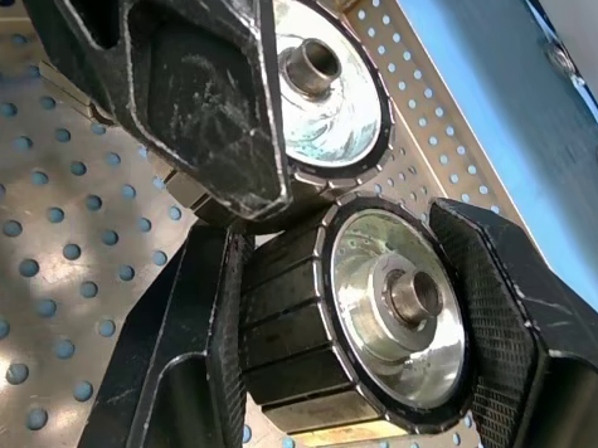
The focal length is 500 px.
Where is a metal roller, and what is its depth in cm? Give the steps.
Position in the image: (355, 336)
Edge pixels: (338, 201), (365, 440)
Apparent span = √((365 - 338)² + (440 - 201)²) = 241 px
True span ≈ 3.6 cm
Depth = focal length · true span / apparent span = 500 · 3.6 / 241 = 7.5 cm
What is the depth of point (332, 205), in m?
0.084
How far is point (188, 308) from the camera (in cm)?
6.7
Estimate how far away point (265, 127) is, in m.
0.062
